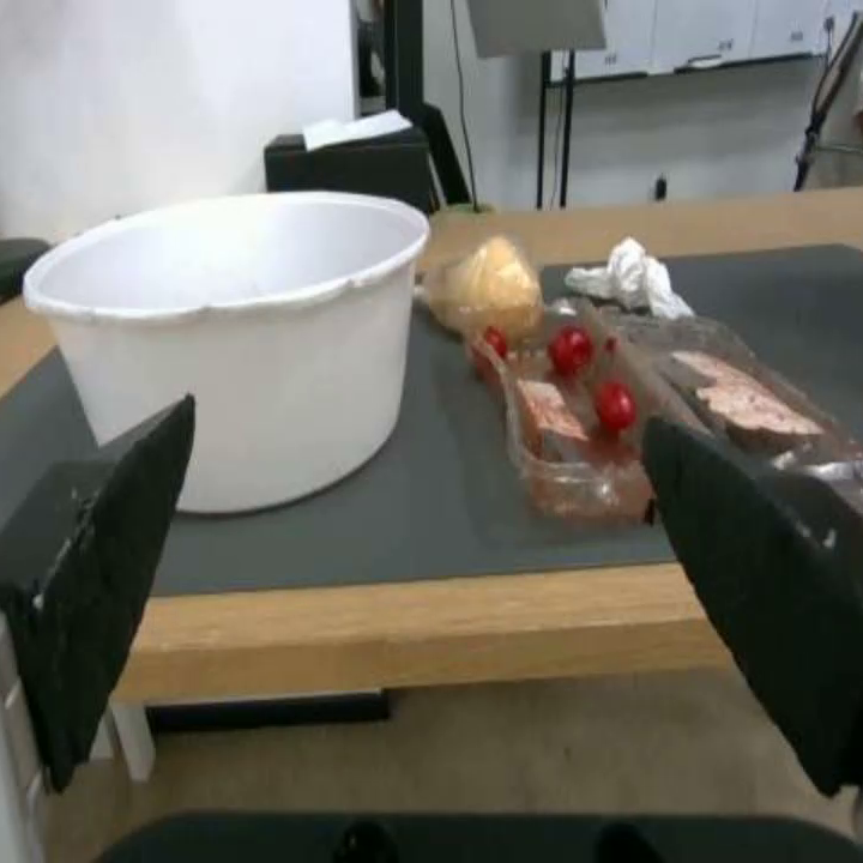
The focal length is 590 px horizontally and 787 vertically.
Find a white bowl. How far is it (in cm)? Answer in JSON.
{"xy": [297, 355], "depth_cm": 28.2}
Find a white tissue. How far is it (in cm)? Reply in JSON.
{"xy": [633, 279], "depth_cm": 48.4}
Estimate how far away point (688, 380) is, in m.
0.346
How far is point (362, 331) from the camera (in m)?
0.301
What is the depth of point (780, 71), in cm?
277.3
